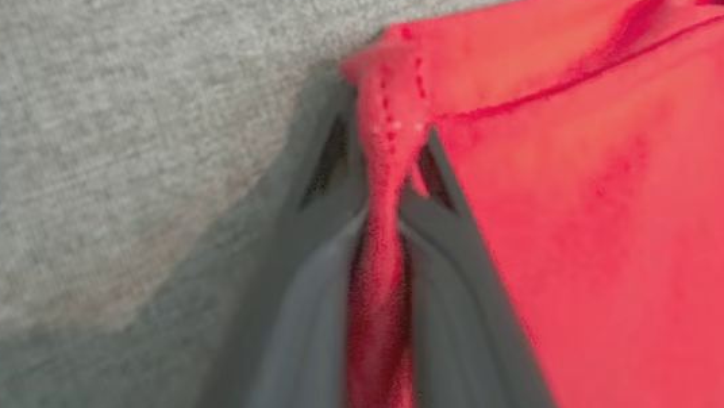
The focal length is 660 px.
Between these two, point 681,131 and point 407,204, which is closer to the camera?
point 407,204

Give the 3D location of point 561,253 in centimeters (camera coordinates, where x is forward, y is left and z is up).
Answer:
(11.2, -3.3, -0.8)

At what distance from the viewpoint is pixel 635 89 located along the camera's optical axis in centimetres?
12.0

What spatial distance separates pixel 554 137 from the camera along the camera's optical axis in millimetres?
110

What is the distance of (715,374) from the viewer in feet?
0.444

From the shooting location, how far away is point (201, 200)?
7.9 cm

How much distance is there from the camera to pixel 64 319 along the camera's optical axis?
0.072 metres

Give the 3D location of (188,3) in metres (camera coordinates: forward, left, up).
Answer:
(0.077, 0.021, 0.024)

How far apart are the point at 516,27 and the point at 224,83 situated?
5.2 centimetres

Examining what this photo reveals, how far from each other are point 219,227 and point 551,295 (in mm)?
58

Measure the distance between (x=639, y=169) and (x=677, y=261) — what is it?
2.0cm

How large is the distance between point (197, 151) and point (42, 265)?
21mm

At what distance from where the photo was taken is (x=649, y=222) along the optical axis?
0.404 feet

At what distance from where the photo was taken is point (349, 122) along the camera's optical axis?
0.088m

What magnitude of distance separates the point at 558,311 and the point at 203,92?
6.8 centimetres

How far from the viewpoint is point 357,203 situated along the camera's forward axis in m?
0.082

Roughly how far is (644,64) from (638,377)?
0.184 feet

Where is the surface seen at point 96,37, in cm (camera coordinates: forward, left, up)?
(7.1, 3.0, 1.9)

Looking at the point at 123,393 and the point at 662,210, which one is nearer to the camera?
the point at 123,393

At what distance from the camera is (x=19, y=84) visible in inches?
2.67

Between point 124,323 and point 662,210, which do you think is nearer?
point 124,323
